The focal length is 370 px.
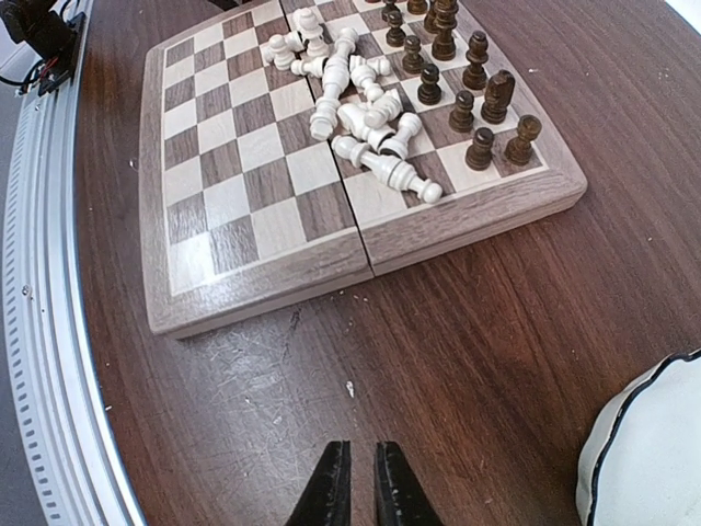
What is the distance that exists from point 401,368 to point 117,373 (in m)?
0.202

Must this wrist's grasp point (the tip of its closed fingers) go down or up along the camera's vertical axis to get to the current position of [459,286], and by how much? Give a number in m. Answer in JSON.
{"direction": "up", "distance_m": 0.039}

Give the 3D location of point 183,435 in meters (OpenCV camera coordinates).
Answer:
(-0.112, 0.114, 0.207)

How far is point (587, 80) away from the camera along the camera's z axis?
9.52 inches

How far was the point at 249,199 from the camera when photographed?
0.216m

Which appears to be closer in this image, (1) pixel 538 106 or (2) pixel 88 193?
(1) pixel 538 106

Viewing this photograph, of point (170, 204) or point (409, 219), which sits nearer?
point (409, 219)

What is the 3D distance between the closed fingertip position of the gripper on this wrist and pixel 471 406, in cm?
12.0

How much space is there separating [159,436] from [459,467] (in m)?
0.193

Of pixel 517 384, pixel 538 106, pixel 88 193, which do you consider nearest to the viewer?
pixel 517 384

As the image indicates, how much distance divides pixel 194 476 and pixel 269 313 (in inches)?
4.79

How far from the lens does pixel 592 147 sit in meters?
0.225

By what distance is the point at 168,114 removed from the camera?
0.252 meters

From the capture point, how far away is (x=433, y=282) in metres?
0.215

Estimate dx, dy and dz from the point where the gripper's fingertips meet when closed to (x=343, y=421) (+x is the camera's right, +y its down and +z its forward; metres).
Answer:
(-0.009, 0.037, 0.106)

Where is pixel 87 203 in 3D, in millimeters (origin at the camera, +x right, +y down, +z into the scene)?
(-245, -52, 276)

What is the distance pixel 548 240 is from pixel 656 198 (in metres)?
0.104

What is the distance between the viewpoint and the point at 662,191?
20.7 centimetres

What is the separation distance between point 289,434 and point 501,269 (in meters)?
0.159

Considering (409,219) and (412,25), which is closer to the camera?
(409,219)

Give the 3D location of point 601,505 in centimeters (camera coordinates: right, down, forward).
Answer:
(12.1, 12.0, 12.7)

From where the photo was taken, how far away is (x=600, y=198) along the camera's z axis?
0.700 feet

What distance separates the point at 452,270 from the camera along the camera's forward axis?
21.5 centimetres

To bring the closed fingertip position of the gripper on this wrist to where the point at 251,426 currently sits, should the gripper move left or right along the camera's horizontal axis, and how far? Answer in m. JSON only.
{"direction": "left", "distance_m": 0.065}

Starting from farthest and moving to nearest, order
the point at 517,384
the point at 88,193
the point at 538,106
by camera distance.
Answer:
the point at 88,193 → the point at 538,106 → the point at 517,384

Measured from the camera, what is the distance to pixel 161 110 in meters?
0.255

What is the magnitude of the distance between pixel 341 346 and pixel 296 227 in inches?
2.87
